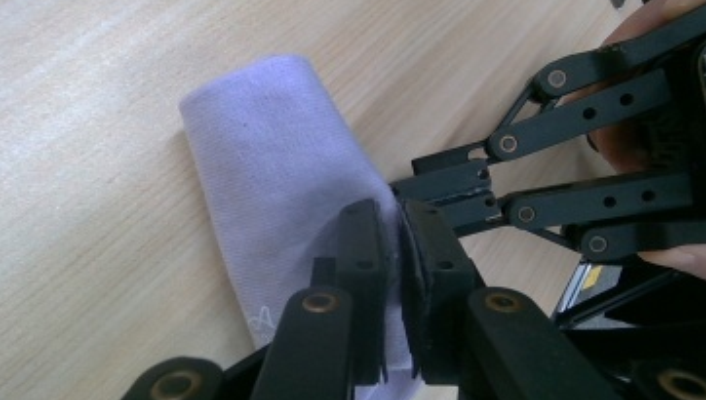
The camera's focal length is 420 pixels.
What is the depth value of the point at 482,77 in cm?
19.4 cm, roughly.

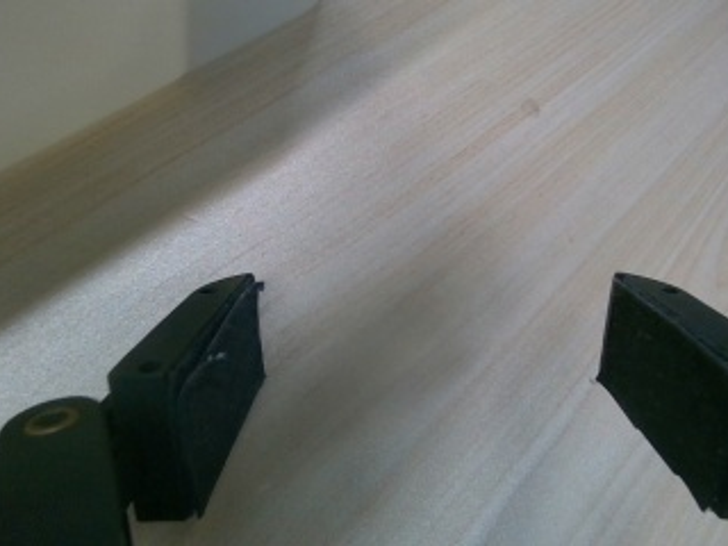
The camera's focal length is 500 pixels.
What is the depth value of the point at 601,224 in cm?
14.2 cm, roughly.

